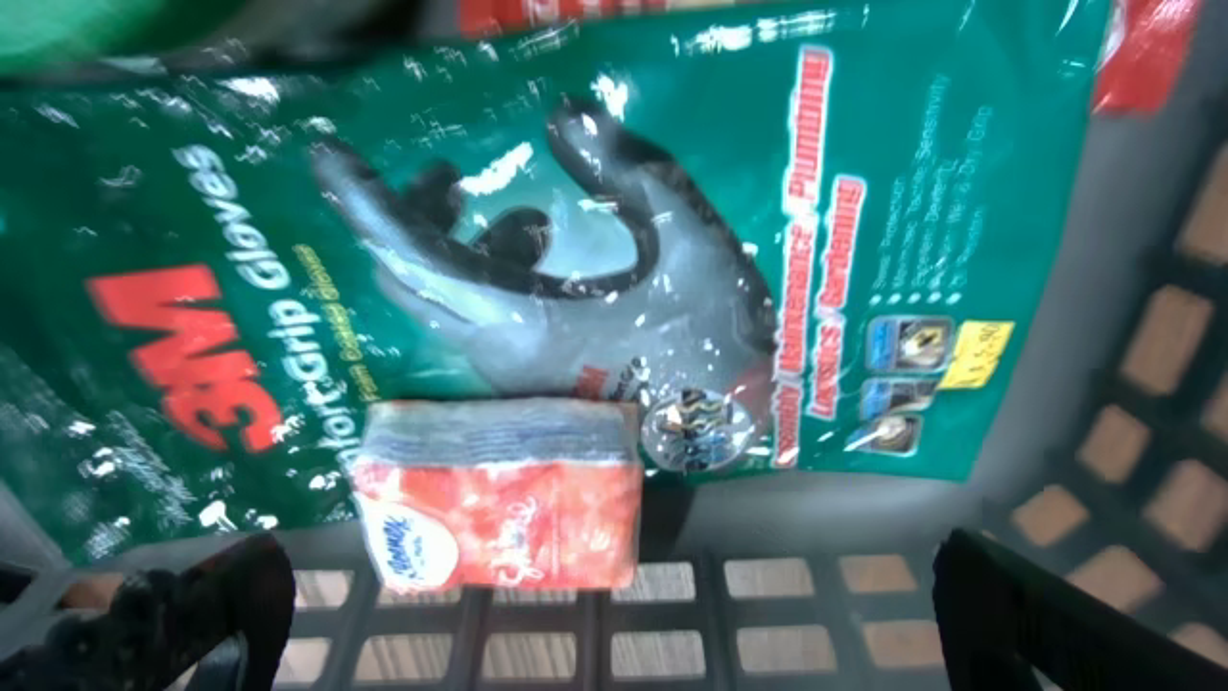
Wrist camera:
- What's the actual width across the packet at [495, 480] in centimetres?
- 5.2 centimeters
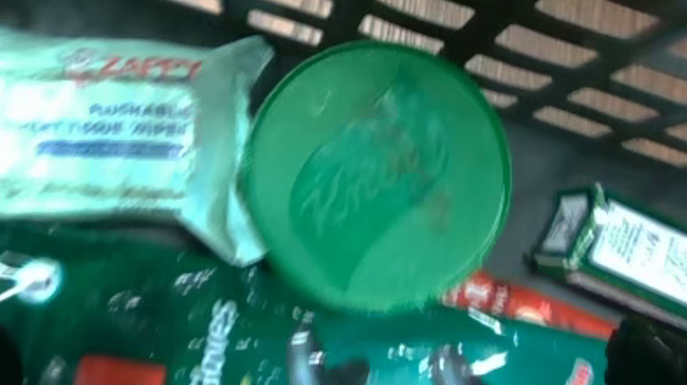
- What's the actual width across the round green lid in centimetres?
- 6.5 centimeters
